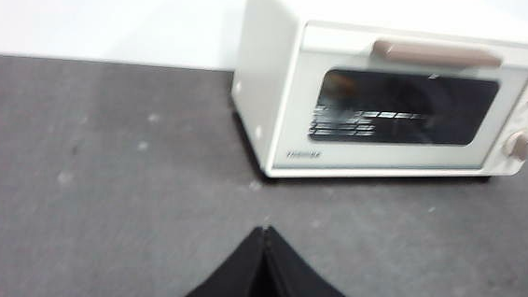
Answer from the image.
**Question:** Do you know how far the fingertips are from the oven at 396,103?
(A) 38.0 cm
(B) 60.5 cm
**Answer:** A

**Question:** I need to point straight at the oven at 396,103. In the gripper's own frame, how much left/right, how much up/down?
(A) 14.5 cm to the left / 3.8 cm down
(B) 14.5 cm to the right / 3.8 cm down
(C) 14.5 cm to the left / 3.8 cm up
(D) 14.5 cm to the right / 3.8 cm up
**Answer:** B

